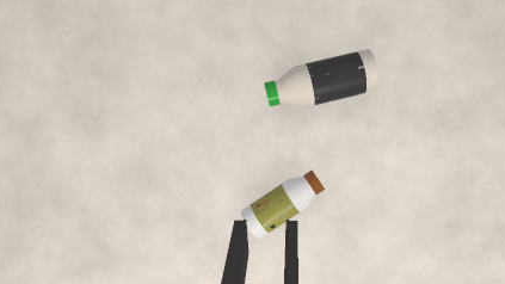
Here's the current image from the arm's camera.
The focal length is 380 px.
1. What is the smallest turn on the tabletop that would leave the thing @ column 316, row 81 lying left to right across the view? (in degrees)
14 degrees
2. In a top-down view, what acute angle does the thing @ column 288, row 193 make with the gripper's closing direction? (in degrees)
34 degrees
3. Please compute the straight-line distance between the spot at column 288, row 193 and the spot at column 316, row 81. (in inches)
5.4 inches
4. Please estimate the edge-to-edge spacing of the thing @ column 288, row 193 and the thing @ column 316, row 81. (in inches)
3.1 inches
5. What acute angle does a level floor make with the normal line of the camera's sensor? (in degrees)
84 degrees
